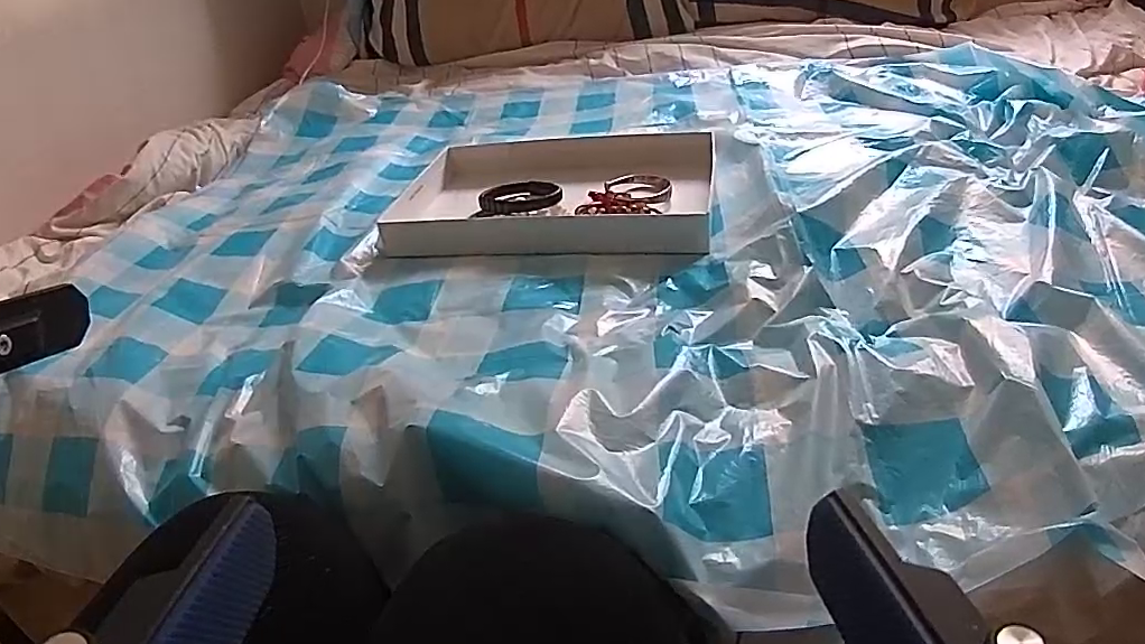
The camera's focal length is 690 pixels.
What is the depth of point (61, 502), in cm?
37.5
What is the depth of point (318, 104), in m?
1.024
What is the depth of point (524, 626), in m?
0.232
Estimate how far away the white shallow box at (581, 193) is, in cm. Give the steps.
Physical size: about 29.3 cm
Edge pixels: (402, 195), (710, 193)
Size in pixels = sqrt((710 - 402)^2 + (195 - 193)^2) = 308 px
Depth = focal length * physical size / size in pixels = 690 * 29.3 / 308 = 65.6 cm
